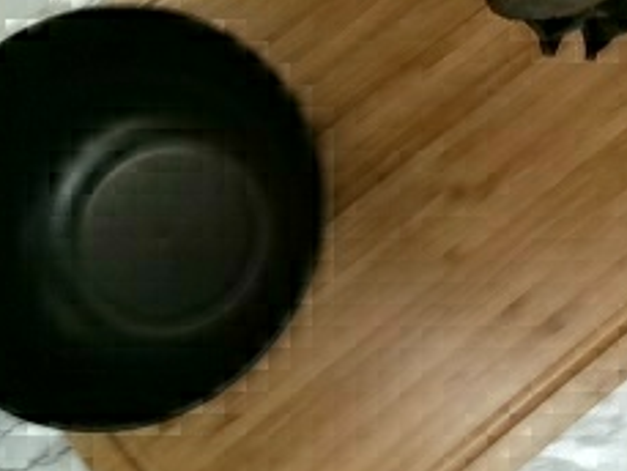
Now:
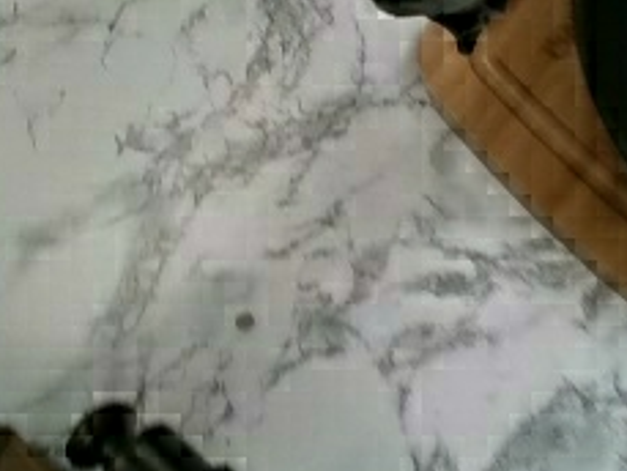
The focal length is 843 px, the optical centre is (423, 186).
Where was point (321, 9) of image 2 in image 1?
out of view
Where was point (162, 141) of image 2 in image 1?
out of view
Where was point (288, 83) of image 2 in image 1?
out of view
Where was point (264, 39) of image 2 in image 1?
out of view
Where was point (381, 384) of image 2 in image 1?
out of view
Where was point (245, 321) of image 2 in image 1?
out of view
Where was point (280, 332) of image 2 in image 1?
out of view
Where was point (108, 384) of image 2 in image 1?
out of view
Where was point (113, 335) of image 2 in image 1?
out of view
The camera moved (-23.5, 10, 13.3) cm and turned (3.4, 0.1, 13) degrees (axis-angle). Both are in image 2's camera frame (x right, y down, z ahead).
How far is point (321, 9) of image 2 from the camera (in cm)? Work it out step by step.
Match in image 1: out of view, so can't triangulate
Depth: about 30.6 cm
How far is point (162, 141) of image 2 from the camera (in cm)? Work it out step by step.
Match in image 1: out of view, so can't triangulate
Depth: about 30.2 cm
